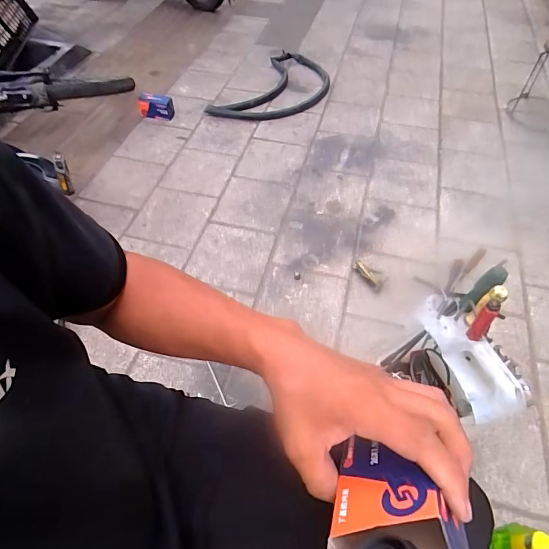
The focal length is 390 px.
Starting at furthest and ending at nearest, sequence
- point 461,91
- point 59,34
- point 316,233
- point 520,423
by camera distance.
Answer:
point 59,34, point 461,91, point 316,233, point 520,423

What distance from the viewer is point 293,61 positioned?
186.5 centimetres

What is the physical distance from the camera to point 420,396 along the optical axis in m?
0.301

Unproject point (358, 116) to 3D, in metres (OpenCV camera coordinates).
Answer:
(0.360, -0.671, 1.660)

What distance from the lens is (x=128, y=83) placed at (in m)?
1.503

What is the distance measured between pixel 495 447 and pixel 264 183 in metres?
1.043

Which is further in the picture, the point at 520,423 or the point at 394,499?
the point at 520,423

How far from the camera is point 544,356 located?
1013mm

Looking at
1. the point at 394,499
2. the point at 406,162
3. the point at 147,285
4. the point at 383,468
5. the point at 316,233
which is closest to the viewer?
the point at 394,499

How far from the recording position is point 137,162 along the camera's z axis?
1.468m

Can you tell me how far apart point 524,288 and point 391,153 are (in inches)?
27.02

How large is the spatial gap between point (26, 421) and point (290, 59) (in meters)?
2.001

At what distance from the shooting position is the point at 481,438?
0.895m

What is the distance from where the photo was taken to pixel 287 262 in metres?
1.200

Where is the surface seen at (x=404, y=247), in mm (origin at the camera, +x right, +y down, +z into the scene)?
(404, -85, 1211)

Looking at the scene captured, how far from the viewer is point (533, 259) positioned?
46.03 inches

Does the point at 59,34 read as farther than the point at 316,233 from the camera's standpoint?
Yes

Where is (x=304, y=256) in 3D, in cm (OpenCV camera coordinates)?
(9.4, -5.6, 120.9)

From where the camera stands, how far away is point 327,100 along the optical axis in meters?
1.718

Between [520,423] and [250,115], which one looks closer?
[520,423]

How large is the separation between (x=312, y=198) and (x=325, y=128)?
40.0 centimetres

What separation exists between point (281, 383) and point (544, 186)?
1463mm

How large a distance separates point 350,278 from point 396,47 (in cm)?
151.9
